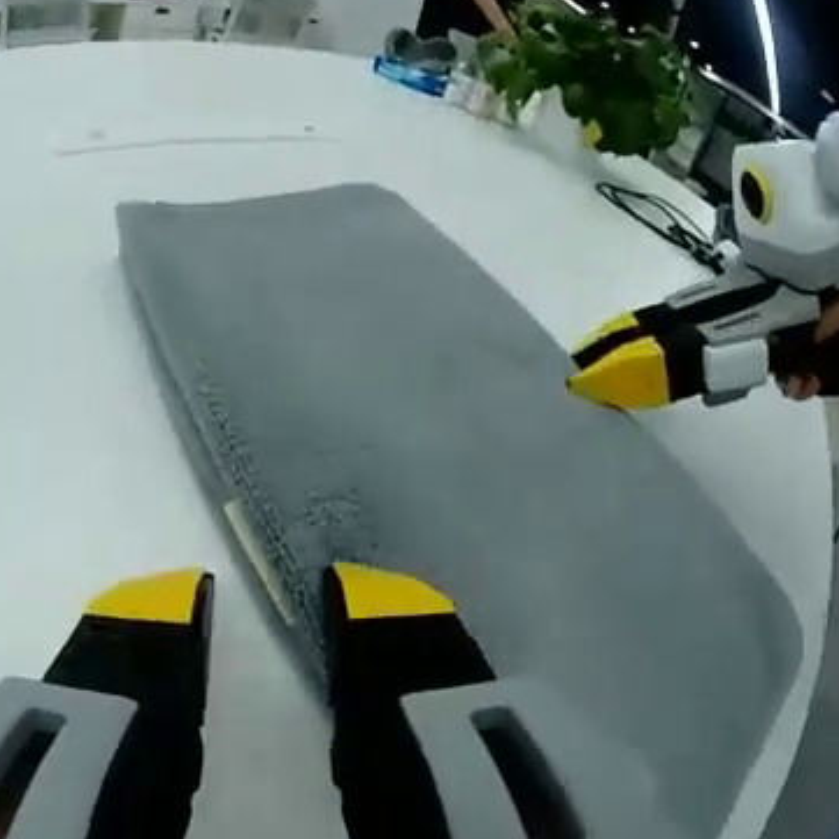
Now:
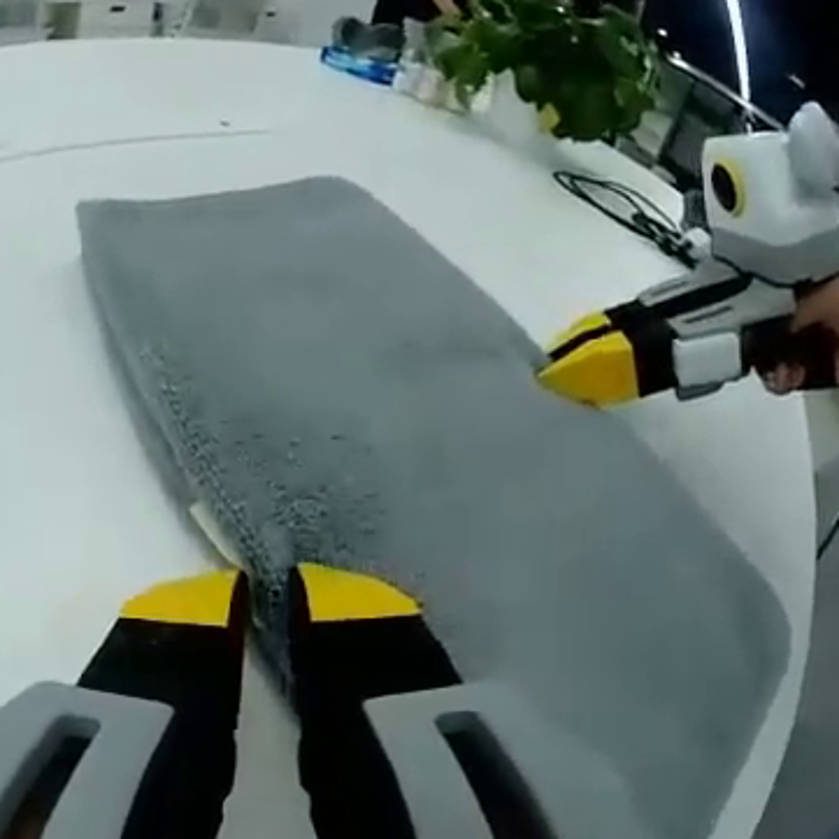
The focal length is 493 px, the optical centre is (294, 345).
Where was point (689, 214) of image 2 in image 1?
[720, 227]
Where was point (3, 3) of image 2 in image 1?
[46, 3]
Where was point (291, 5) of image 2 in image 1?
[330, 13]
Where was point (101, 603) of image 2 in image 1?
hidden
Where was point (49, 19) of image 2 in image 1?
[94, 20]
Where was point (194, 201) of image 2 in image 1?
[312, 196]
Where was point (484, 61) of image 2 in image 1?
[532, 77]
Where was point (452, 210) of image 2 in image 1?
[514, 217]
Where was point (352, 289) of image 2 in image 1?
[456, 277]
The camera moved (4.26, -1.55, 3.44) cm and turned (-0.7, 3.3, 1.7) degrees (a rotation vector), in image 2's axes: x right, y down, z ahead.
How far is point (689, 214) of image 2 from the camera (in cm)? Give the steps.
Match in image 1: (720, 227)
Lens distortion: too large to triangulate
Depth ~ 63.4 cm
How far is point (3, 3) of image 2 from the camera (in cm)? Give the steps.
Match in image 1: (46, 3)
Lens distortion: too large to triangulate
Depth ~ 170.8 cm
